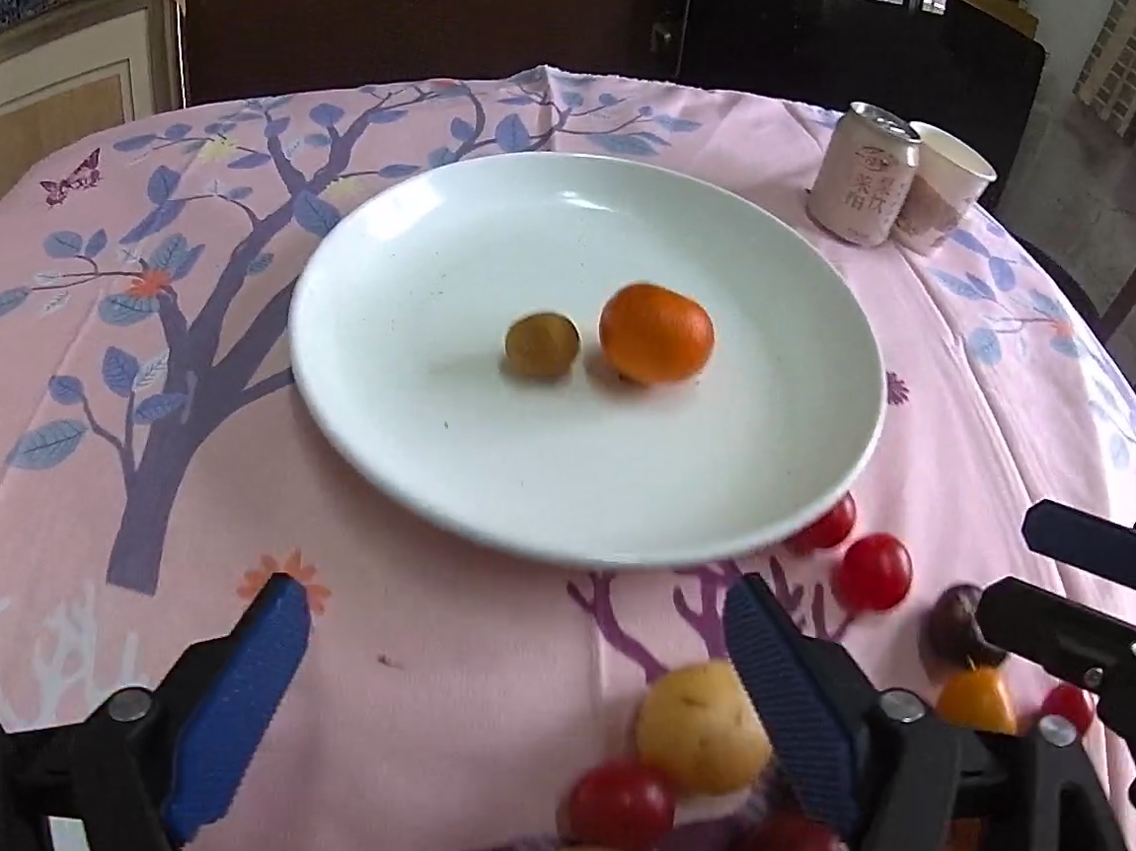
Looking at the picture, what's the actual width of the orange fruit at <657, 337>? 0.046 m
Quick check: how far is the paper cup at <953, 177> from the white plate at <580, 470>? 0.341 m
Camera-to-drink can at <870, 159> range? 0.314 m
Is the paper cup or is the pink deer-print cloth the farther one from the camera? the paper cup
